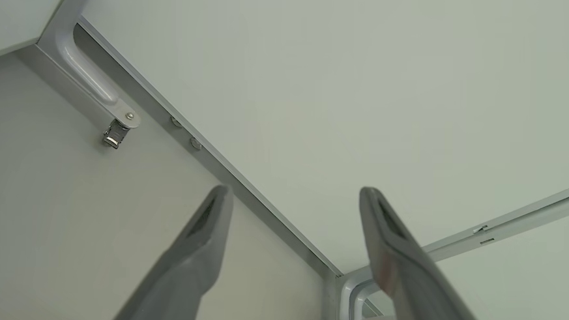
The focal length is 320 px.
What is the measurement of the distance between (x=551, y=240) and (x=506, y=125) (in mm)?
394

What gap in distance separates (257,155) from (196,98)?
19.7 centimetres

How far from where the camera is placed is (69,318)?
1.446 feet

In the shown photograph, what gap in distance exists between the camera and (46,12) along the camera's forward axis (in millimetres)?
539

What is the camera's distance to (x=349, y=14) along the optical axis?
627 millimetres

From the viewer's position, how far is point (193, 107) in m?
0.772

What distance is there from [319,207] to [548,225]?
23.45 inches

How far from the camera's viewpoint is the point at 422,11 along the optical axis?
0.598 meters

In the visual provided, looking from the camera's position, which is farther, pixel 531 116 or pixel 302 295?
pixel 302 295

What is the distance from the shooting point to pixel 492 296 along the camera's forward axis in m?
0.936

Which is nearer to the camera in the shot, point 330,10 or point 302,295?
point 330,10

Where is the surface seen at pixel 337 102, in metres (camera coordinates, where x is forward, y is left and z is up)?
(0.715, -0.118, 0.124)

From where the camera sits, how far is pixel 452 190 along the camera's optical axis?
0.780m

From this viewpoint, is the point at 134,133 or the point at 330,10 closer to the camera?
the point at 330,10

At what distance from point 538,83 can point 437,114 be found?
0.610 feet

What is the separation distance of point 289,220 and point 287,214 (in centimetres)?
2.5

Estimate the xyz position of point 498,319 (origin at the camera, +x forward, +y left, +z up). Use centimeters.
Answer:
(98.6, -73.0, -53.9)

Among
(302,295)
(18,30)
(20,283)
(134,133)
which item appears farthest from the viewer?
(302,295)

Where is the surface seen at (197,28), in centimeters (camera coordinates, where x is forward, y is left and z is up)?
(68.1, 17.6, 26.7)

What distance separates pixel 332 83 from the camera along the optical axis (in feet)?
2.286

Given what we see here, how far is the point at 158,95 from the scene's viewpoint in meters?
0.769

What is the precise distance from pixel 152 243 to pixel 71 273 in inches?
6.42

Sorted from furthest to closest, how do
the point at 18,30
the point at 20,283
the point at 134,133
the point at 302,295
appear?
the point at 302,295 → the point at 134,133 → the point at 18,30 → the point at 20,283
